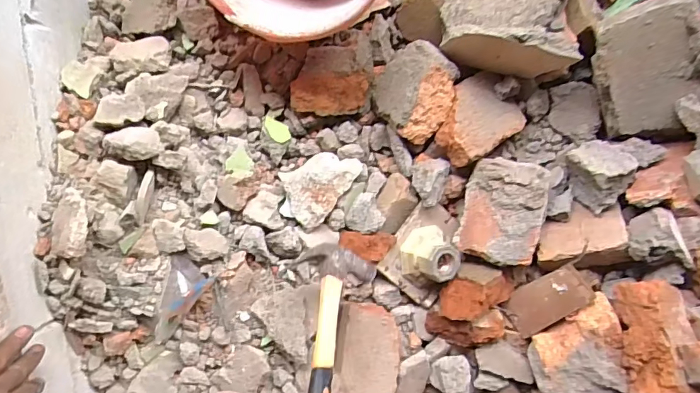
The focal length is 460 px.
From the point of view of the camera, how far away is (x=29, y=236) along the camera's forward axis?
1.669 feet

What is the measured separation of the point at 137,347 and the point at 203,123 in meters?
0.304

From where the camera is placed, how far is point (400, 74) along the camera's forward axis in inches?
25.13

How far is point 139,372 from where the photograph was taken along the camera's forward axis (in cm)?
58.2

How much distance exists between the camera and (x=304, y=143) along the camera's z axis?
2.203ft

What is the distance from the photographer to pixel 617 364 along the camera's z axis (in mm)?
597

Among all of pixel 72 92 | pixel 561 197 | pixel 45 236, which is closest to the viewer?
pixel 45 236

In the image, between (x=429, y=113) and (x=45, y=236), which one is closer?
(x=45, y=236)

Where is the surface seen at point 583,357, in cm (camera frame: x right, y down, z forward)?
(30.9, 21.3, 60.8)

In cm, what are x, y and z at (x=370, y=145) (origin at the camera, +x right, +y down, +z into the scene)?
(3.1, -7.6, 68.4)

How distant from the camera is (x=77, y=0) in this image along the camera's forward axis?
25.24 inches

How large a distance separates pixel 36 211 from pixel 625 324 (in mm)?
735

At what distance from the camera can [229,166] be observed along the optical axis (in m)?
0.630

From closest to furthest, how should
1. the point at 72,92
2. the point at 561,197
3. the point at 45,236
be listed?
the point at 45,236, the point at 72,92, the point at 561,197

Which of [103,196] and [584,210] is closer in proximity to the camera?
[103,196]

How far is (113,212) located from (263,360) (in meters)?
0.261

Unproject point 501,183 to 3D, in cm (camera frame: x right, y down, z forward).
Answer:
(20.8, -1.8, 63.2)

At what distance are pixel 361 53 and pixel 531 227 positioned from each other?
0.338 m

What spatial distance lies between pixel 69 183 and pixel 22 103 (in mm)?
101

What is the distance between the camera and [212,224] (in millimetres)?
600

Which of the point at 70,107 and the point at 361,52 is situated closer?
the point at 70,107

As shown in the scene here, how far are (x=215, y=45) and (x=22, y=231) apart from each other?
339 mm

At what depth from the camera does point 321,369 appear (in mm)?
468
